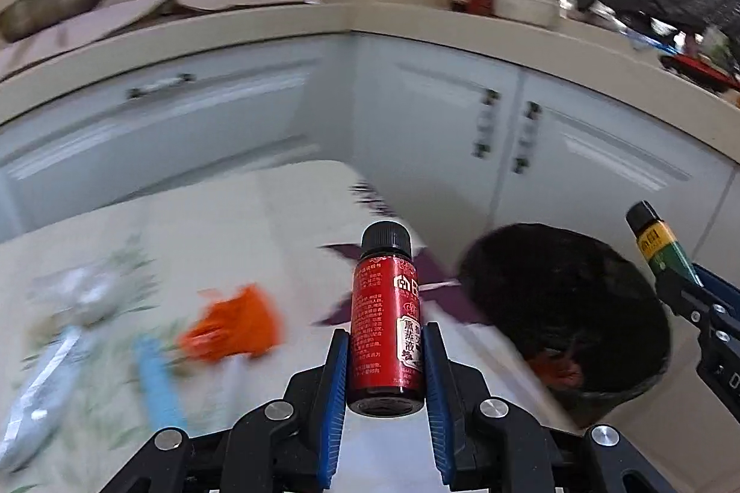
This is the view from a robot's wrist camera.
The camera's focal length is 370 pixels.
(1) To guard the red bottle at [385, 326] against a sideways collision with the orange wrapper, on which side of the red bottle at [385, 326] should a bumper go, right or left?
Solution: Left
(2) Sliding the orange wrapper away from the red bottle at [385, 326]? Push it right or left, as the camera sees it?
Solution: Left
